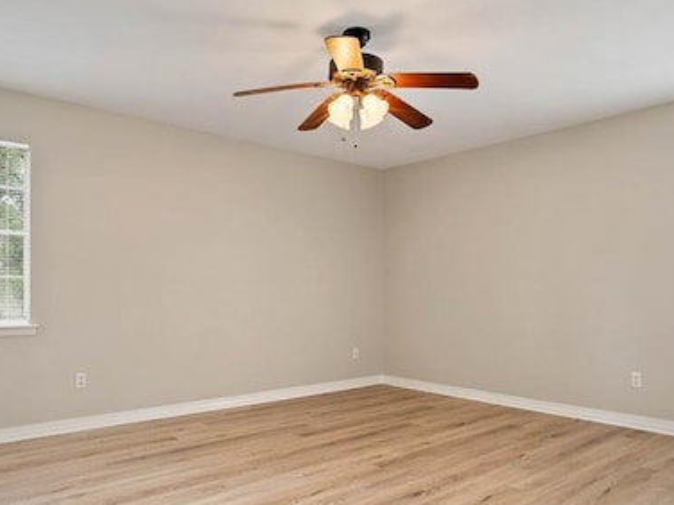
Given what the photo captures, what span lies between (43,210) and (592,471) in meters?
4.36

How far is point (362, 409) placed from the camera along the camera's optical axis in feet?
16.9

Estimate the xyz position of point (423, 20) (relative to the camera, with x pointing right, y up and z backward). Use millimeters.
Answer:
(476, 1275, -3167)

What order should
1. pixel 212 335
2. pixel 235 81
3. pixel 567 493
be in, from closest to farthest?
1. pixel 567 493
2. pixel 235 81
3. pixel 212 335

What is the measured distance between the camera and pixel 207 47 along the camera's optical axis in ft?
11.3

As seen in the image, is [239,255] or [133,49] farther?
[239,255]

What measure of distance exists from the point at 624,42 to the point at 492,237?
249 centimetres

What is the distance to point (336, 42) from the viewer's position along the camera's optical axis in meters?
2.83

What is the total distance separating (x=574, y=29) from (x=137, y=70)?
2.78 meters

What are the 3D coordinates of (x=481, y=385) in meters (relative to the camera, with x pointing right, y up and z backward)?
(1.51, -1.41, -5.63)

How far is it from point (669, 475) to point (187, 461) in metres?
3.07

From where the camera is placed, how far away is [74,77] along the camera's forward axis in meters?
3.93

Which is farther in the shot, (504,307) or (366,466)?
(504,307)

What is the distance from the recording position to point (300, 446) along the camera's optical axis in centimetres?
387

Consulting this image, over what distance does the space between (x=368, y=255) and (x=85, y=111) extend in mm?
3461

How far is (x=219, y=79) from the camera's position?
156 inches

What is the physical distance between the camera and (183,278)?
16.4 feet

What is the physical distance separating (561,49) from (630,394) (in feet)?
9.46

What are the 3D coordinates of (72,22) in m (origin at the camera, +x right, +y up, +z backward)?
(-1.50, 1.29, -3.14)

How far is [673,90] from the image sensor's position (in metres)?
4.30

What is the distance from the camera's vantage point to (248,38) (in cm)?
334

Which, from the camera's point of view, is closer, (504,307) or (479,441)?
(479,441)

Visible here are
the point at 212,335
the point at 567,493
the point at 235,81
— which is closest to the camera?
the point at 567,493
